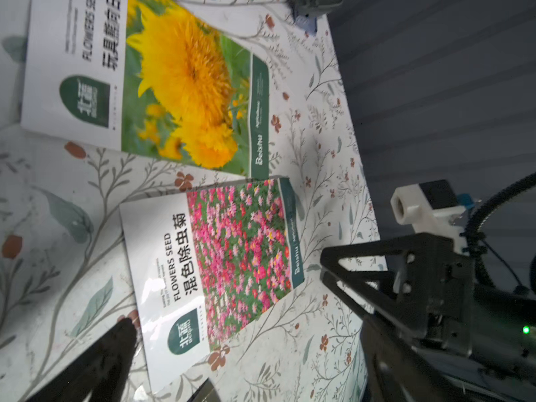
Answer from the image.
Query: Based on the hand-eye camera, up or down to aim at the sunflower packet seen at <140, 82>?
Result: up
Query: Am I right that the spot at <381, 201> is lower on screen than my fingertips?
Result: no
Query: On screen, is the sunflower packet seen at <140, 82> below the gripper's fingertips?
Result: no
